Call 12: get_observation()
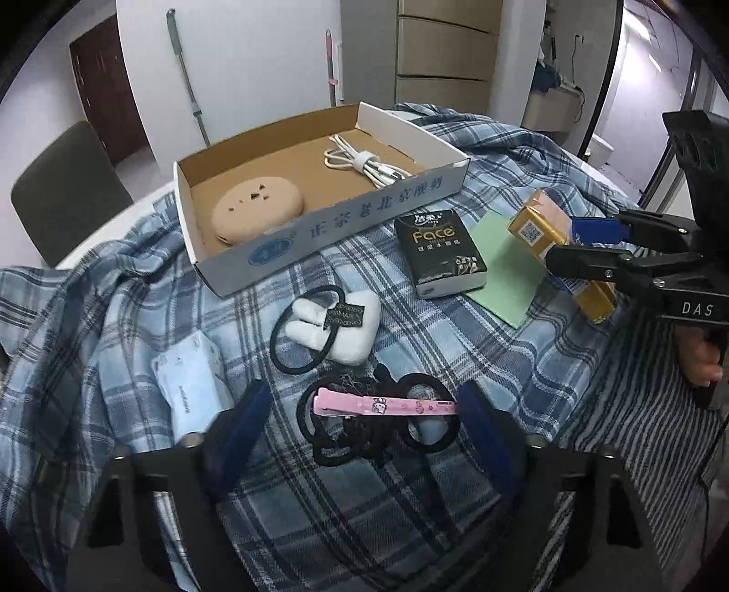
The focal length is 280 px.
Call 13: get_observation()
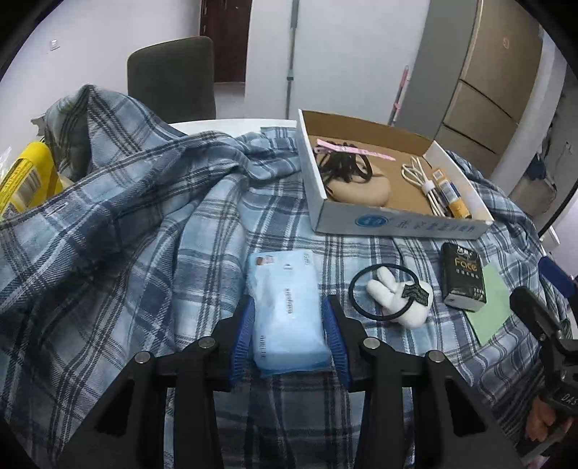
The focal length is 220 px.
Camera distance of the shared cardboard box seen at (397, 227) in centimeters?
18.7cm

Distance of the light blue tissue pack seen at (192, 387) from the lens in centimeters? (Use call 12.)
11.4cm

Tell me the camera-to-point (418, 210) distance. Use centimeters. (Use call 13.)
23.2cm

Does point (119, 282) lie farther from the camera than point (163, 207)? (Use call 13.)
no

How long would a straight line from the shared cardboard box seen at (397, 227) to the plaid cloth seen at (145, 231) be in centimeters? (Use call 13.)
21.9cm

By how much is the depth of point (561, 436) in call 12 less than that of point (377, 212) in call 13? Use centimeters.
4.7cm

